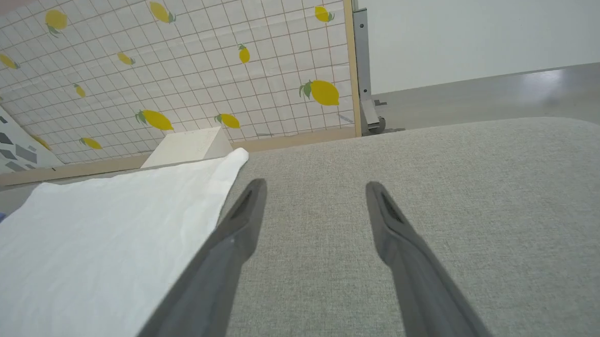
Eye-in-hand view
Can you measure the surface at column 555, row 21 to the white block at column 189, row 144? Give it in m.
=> ~1.222 metres.
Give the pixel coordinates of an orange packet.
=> There isn't an orange packet in this view.
